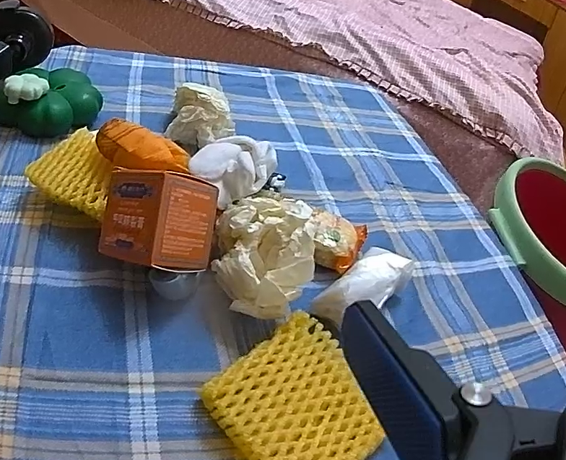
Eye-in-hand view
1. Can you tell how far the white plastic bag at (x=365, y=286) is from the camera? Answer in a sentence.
From where the picture was taken, the white plastic bag at (x=365, y=286) is about 26.2 cm away.
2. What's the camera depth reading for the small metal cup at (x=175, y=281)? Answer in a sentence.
The distance from the camera to the small metal cup at (x=175, y=281) is 23.0 cm.
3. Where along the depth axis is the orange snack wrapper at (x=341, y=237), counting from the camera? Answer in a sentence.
From the viewpoint of this photo, the orange snack wrapper at (x=341, y=237) is 29.8 cm away.
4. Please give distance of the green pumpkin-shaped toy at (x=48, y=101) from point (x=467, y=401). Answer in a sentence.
The Euclidean distance from the green pumpkin-shaped toy at (x=48, y=101) to point (x=467, y=401) measures 34.5 cm.
